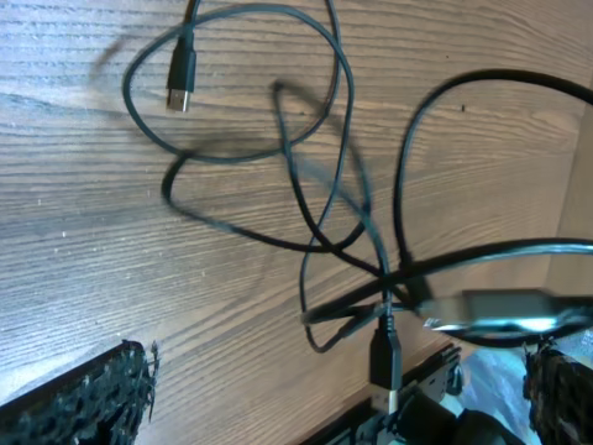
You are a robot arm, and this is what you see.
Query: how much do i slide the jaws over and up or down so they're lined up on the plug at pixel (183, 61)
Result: 0.101 m left / 0.053 m up
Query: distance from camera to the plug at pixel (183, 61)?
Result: 0.251 m
